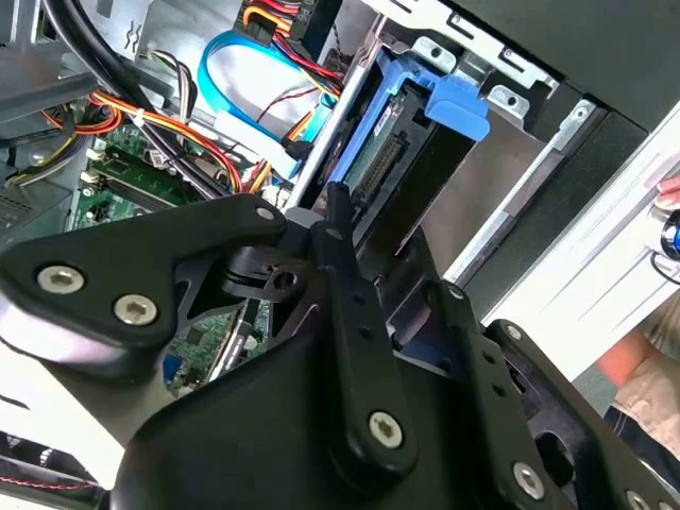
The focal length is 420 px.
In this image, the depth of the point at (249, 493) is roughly 2 inches.
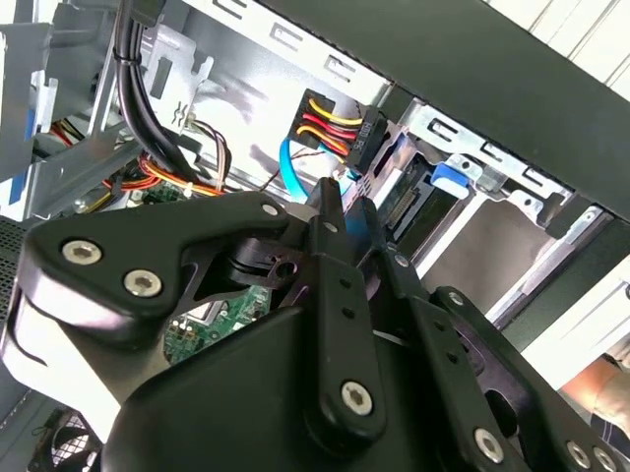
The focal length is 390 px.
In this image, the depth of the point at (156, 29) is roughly 9 inches.
